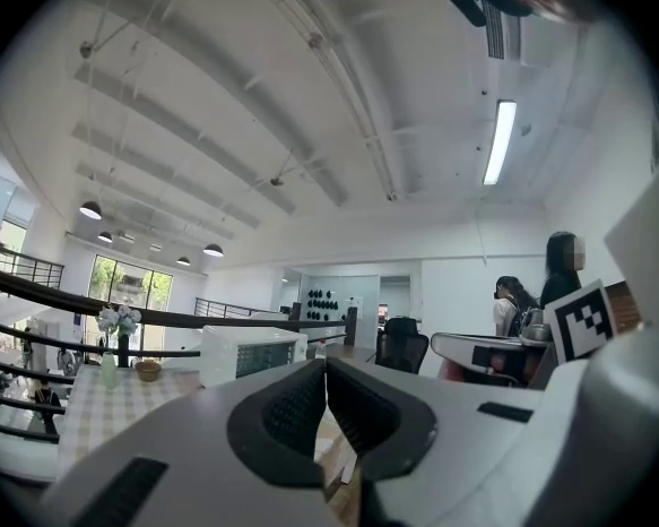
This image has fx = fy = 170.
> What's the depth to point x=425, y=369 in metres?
2.54
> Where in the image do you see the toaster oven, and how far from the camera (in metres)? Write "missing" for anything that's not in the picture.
x=253, y=354, 0.77 meters
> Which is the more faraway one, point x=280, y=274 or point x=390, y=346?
point x=280, y=274
